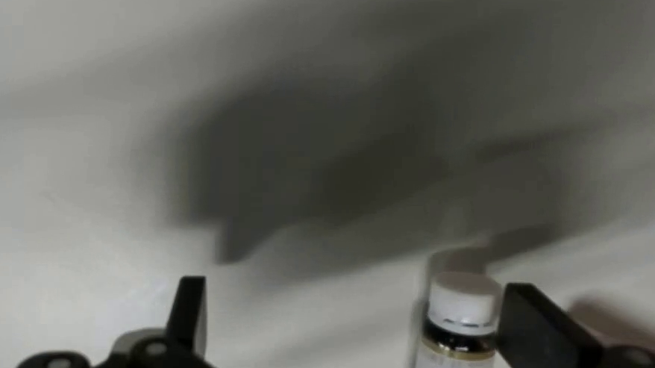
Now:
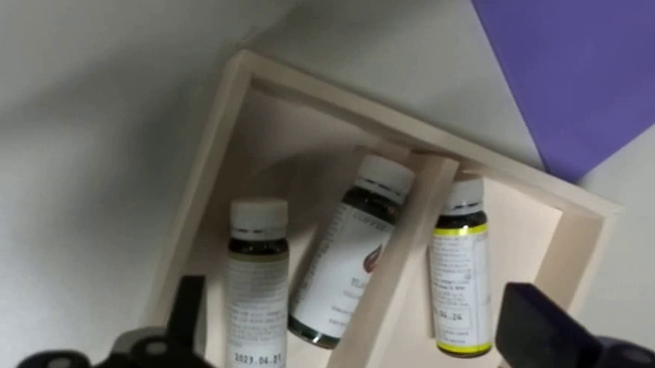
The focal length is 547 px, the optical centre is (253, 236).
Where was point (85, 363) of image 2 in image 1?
on the gripper
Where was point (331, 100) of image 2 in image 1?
out of view
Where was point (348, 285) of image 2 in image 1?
out of view
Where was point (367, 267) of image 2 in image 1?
out of view
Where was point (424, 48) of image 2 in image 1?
out of view
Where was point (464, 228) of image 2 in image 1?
out of view
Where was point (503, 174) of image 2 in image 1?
out of view
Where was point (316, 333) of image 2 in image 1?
out of view
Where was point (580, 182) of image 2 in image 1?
out of view
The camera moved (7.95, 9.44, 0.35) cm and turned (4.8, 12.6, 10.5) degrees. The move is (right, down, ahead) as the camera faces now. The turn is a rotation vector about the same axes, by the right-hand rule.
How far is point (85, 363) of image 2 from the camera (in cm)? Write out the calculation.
Match in image 1: it moves with the camera, so can't triangulate
Depth ≈ 11.0 cm
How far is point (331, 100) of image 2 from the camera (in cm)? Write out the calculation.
Match in image 1: out of view, so can't triangulate
Depth ≈ 19.9 cm
